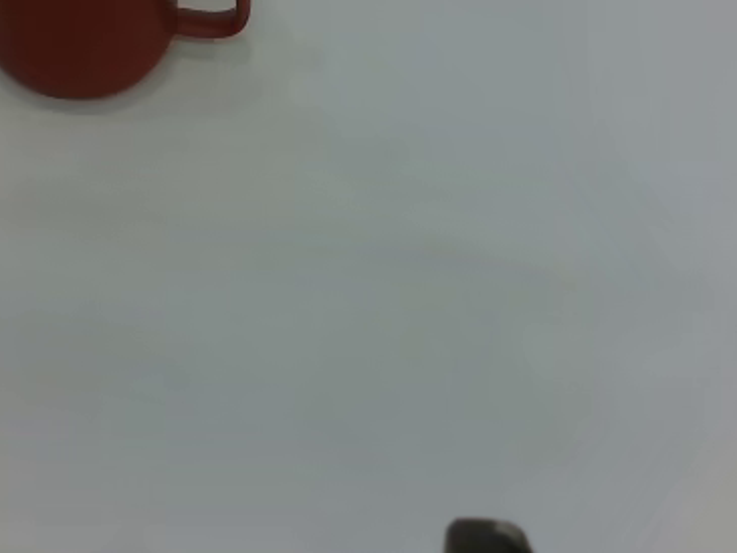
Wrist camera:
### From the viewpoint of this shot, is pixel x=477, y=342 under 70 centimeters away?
Yes

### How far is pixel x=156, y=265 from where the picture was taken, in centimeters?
Roughly 51.2 centimeters from the viewpoint.

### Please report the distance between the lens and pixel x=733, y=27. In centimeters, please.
61.2 centimeters or so.

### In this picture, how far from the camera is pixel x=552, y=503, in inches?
The depth is 19.0 inches.

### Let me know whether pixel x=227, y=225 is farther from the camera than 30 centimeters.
Yes

